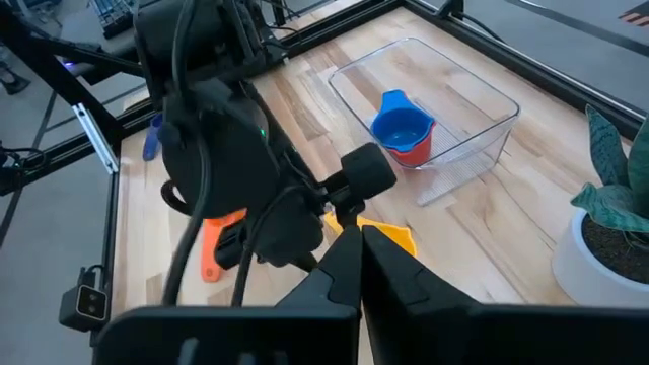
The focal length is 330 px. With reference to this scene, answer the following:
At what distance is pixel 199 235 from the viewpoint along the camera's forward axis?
50.9cm

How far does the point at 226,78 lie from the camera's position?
8.82 inches

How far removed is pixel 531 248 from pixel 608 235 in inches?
3.44

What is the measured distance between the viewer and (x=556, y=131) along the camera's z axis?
0.46 m

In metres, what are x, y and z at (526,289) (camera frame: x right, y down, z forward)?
(0.210, 0.111, 0.345)

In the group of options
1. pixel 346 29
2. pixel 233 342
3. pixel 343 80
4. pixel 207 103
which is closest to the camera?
pixel 233 342

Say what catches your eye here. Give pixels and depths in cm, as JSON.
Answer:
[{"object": "blue cup", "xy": [403, 124], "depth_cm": 48.2}, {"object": "red cup", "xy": [412, 150], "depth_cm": 44.0}]

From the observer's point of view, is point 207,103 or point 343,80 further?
point 343,80

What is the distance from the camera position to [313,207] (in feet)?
0.83

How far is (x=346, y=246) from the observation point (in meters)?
0.09

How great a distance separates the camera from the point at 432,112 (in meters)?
0.55

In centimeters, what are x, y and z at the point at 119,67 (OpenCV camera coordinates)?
(-42.5, -23.7, 65.5)

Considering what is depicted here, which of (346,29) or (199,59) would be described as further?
(346,29)

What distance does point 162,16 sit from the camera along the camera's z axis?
0.22 meters

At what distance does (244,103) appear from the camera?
0.693ft

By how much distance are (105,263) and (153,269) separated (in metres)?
0.10

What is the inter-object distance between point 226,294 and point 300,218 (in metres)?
0.26

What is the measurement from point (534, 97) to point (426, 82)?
176 mm
